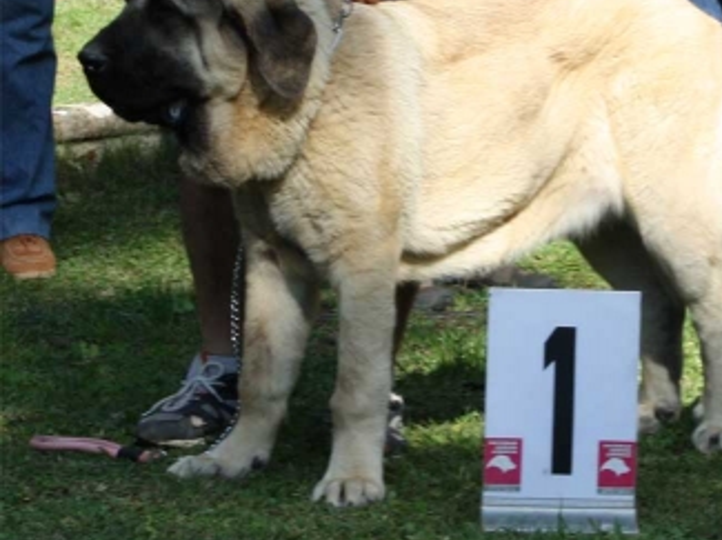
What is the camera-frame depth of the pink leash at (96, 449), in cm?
798.9
